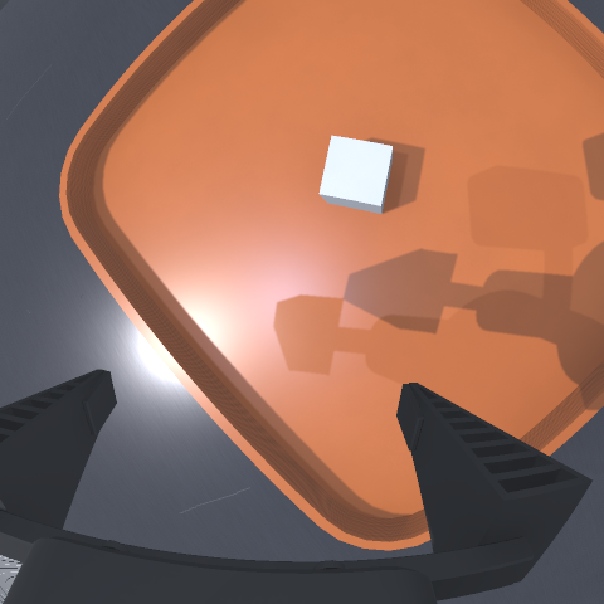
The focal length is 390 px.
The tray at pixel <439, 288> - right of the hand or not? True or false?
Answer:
True
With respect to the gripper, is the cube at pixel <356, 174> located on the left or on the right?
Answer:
Right
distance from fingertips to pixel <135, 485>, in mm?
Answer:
204 millimeters
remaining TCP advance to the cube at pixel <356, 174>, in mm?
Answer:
77 millimeters
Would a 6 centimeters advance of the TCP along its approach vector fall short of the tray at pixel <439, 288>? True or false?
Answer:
True
